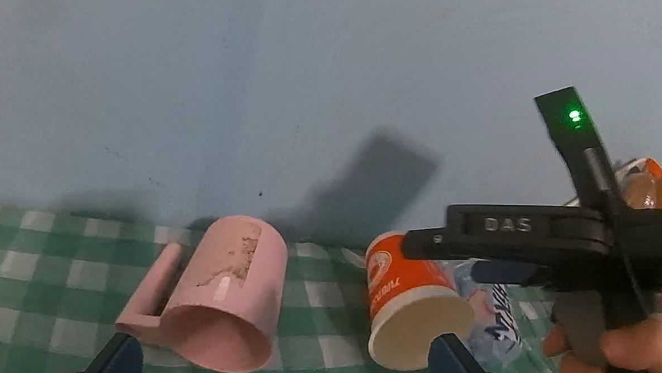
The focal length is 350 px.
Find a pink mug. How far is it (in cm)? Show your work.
Position in the image: (202, 326)
Edge pixels: (185, 358), (244, 216)
Size in pixels = √((244 - 185)² + (358 - 216)²) = 154 px
Real size ≈ 11.1 cm
Depth = focal length · real size / size in pixels = 350 · 11.1 / 154 = 25.2 cm
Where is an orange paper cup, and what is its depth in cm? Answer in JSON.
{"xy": [415, 302], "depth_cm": 22.9}
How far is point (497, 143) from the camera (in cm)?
30.2
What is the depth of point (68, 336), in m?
0.208
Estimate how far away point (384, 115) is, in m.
0.274
